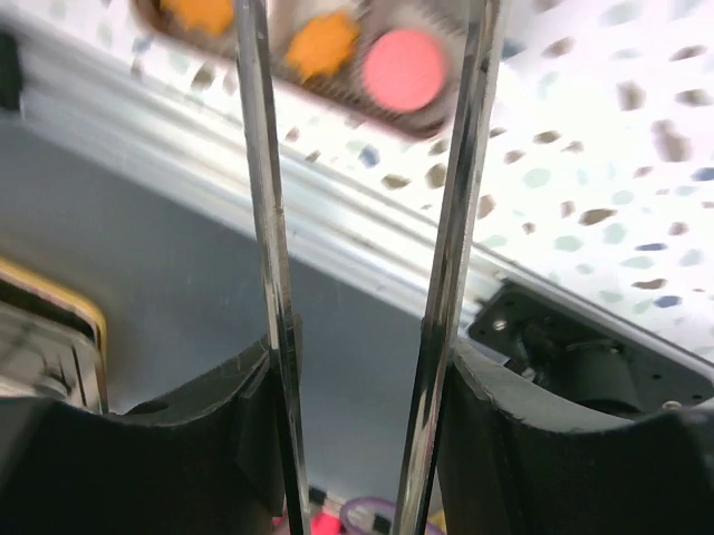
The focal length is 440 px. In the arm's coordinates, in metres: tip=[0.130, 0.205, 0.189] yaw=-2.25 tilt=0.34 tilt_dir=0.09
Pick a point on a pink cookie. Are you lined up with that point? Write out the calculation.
Pink cookie: pixel (405, 64)
Going straight down, the gripper lands at: (430, 142)
Gap right in the image ≈ -0.015 m
Gap up in the image ≈ 0.054 m
Image right, in the arm's axes = (cos(yaw), sin(yaw)) = (cos(-2.25), sin(-2.25)) = (-0.628, -0.778)
Image up, in the arm's axes = (-sin(yaw), cos(yaw)) = (0.778, -0.628)
Move = gap right * image right + gap up * image up = -0.015 * (-0.628, -0.778) + 0.054 * (0.778, -0.628) = (0.051, -0.022) m
Goal = tip + move = (0.130, 0.205) + (0.051, -0.022) = (0.181, 0.183) m
Length of the move = sqrt(0.051^2 + (-0.022)^2) = 0.056 m
Lined up (within 0.02 m)? 0.056 >= 0.02, so no
